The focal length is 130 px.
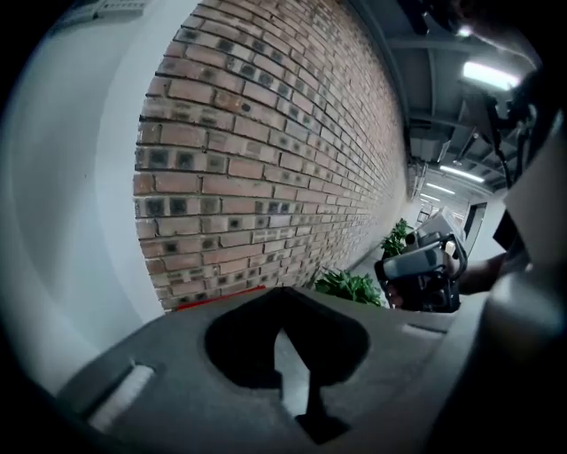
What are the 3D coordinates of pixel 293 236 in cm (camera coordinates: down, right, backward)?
(6.8, 5.2, -66.6)

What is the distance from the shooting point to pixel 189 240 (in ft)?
1.168

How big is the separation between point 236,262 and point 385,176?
6.600 feet

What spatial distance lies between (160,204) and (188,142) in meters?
0.176

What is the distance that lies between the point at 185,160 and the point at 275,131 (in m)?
0.297

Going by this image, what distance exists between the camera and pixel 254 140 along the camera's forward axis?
0.375 meters

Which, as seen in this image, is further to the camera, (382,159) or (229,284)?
(382,159)

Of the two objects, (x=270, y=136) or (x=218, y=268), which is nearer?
(x=270, y=136)

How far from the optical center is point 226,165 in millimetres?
353

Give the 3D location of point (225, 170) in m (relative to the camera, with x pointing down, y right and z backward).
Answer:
(-0.153, -0.169, -0.357)

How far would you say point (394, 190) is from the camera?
2.339 m

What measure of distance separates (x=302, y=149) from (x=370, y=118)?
33.78 inches

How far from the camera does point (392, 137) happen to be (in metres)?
1.324

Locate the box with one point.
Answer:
[194,304]

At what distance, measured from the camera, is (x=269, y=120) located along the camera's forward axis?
37.5 cm

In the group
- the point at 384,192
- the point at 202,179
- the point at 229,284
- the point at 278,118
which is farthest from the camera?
the point at 384,192

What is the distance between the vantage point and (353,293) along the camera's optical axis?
738 mm

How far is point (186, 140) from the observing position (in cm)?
26.2
